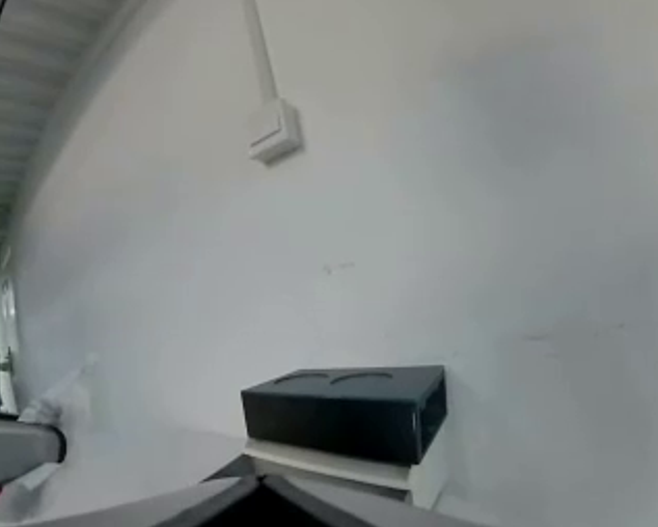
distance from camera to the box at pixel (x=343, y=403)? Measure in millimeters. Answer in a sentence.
The camera is separated from the box at pixel (x=343, y=403) by 318mm.
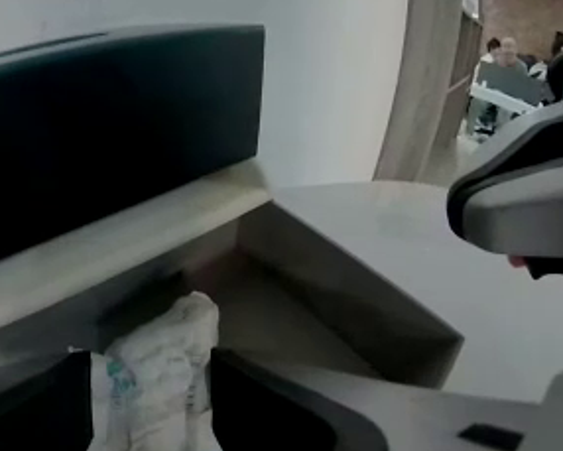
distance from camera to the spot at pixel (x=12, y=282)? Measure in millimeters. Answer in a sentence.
The camera is separated from the spot at pixel (x=12, y=282) by 83mm.
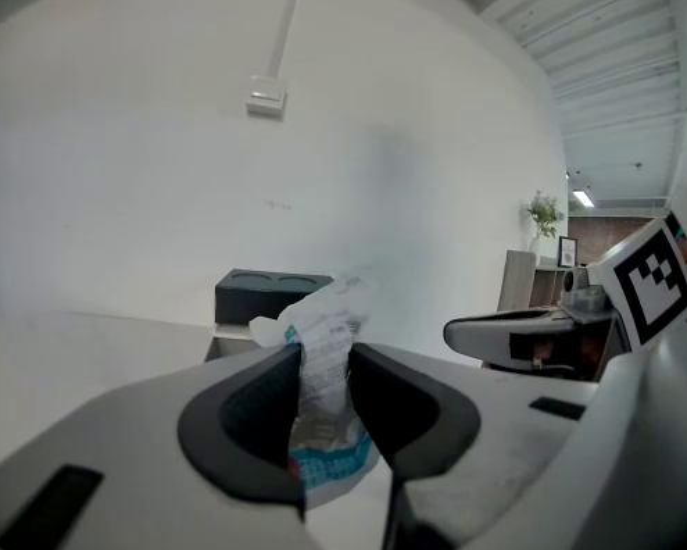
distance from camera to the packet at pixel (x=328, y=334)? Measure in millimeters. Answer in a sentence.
The camera is separated from the packet at pixel (x=328, y=334) by 115mm.
